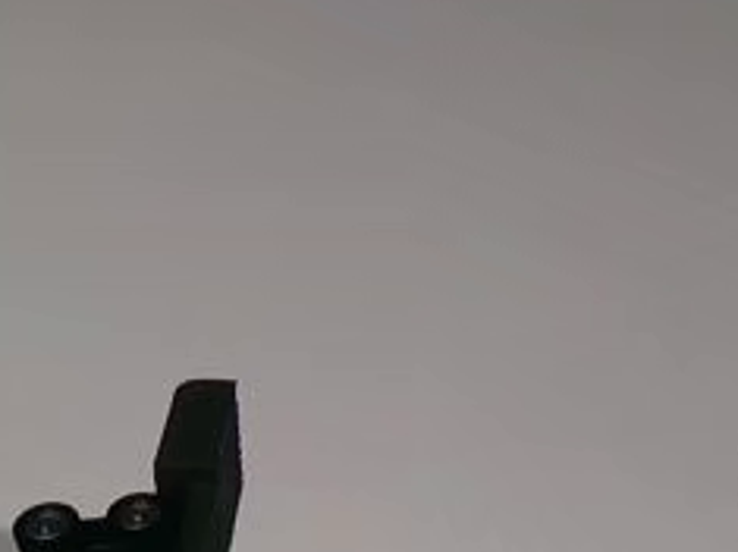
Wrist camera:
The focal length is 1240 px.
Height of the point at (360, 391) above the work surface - 0 mm
